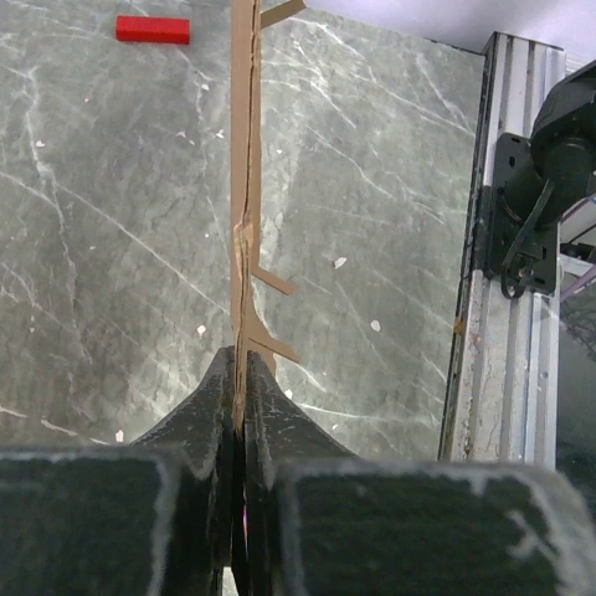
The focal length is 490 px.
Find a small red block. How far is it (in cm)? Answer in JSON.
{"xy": [158, 30], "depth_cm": 57.4}
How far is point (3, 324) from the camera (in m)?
0.417
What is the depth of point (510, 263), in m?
0.475
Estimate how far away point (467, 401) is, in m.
0.425
